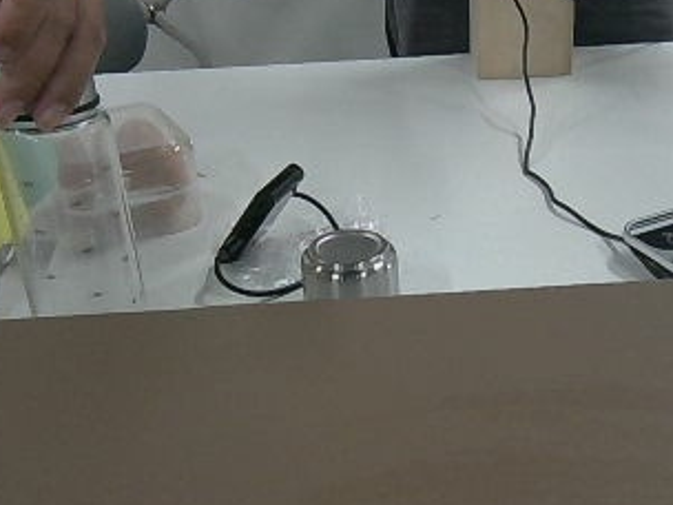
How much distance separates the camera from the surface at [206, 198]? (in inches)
About 32.4 inches
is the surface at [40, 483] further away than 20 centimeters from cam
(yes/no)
Yes
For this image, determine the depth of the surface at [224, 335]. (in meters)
About 0.429 meters
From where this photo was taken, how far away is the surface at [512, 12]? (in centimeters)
About 99.5 centimeters
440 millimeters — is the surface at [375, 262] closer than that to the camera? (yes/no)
No
